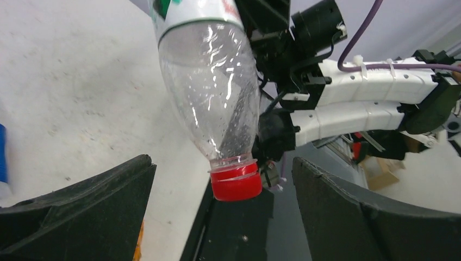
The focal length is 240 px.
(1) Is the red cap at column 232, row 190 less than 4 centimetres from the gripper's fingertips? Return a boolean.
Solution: True
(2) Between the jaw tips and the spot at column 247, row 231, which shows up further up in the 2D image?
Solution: The jaw tips are further up in the 2D image.
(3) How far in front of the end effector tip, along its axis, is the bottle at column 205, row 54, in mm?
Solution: The bottle at column 205, row 54 is 41 millimetres ahead.
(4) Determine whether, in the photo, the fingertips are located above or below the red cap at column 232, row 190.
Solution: In the photo, the fingertips are above the red cap at column 232, row 190.
